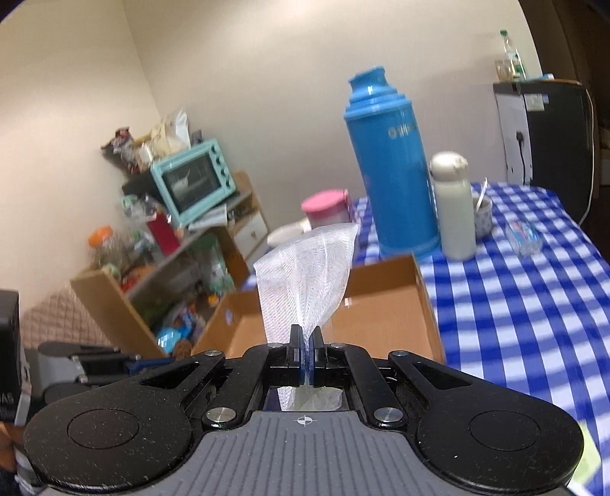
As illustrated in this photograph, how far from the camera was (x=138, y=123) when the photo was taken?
1.184 m

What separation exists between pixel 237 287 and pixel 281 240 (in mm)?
803

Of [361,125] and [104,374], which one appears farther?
[361,125]

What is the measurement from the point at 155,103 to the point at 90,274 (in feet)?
3.639

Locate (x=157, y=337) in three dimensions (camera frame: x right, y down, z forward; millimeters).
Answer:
(-531, 267, 912)

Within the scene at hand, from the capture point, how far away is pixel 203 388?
0.235 ft

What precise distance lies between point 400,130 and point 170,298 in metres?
1.105

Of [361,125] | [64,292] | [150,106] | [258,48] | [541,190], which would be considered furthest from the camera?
[150,106]

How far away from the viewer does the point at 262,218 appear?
146.3 cm

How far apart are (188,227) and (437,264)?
939mm

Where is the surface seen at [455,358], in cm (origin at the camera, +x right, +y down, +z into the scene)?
(18.9, 11.8, 30.7)

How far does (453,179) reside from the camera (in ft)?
1.292

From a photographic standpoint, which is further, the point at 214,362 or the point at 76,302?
the point at 76,302

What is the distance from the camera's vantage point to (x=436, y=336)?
28.1 centimetres

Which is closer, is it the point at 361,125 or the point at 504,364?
the point at 504,364

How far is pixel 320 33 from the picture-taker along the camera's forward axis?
0.904 meters

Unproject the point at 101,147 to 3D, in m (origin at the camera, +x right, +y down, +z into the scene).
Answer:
(-0.936, -0.538, 0.989)

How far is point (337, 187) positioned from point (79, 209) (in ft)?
3.820

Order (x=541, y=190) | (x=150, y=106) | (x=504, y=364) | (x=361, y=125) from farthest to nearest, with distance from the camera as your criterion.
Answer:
(x=150, y=106), (x=541, y=190), (x=361, y=125), (x=504, y=364)

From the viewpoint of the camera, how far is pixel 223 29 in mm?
978

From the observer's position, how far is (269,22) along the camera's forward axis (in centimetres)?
92.2

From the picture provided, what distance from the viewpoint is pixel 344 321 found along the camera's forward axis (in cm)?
44.2

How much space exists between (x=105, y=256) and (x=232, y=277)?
1.984 ft
